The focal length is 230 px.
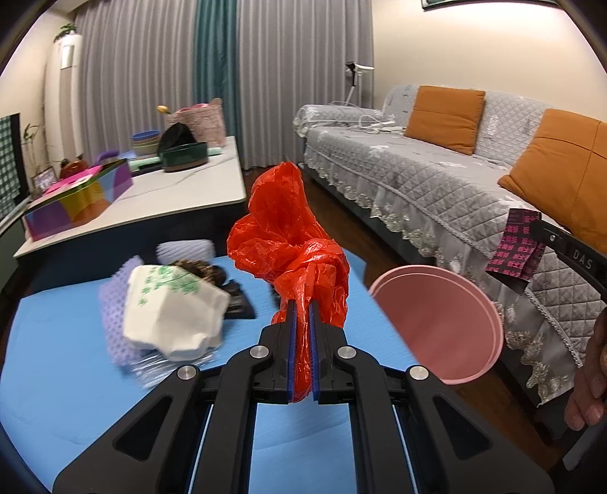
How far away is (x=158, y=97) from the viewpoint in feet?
4.737

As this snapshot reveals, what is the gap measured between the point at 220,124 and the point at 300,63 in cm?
156.2

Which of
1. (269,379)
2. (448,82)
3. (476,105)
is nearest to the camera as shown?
(269,379)

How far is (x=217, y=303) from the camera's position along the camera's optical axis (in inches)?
9.54

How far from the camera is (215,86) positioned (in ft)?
5.142

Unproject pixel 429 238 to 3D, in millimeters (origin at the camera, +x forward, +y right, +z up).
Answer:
(635, 379, 28)

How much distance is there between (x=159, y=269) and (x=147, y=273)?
23 millimetres

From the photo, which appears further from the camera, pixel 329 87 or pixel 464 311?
pixel 329 87

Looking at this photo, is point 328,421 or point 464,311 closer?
point 328,421

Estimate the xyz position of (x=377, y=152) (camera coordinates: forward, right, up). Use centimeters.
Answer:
(82.4, 28.6, 36.9)

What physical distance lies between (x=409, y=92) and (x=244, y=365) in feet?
6.261

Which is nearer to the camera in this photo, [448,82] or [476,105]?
[476,105]

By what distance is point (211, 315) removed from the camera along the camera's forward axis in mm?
234

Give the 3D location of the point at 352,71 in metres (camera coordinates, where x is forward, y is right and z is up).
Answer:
(1.679, 0.450, 1.630)

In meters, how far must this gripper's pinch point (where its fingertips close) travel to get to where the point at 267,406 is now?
0.130

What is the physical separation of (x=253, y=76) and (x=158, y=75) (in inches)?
34.98

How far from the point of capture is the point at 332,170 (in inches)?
49.01

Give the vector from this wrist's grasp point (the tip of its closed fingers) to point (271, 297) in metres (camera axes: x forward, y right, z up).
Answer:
(0.177, -0.044, -0.031)

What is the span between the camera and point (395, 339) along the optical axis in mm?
244

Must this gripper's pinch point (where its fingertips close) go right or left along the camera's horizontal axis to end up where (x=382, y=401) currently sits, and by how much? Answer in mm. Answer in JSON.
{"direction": "right", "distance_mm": 21}

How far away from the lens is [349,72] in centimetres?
174.4

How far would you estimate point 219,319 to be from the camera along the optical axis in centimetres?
24.1

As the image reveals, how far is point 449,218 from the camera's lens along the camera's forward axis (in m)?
0.546

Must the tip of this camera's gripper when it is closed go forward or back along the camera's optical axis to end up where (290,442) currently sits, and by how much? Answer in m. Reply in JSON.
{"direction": "forward", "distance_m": 0.021}

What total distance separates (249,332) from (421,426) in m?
0.241

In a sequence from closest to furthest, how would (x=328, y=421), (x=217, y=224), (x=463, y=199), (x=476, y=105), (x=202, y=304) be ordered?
1. (x=328, y=421)
2. (x=202, y=304)
3. (x=217, y=224)
4. (x=463, y=199)
5. (x=476, y=105)

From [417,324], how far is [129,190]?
2.423ft
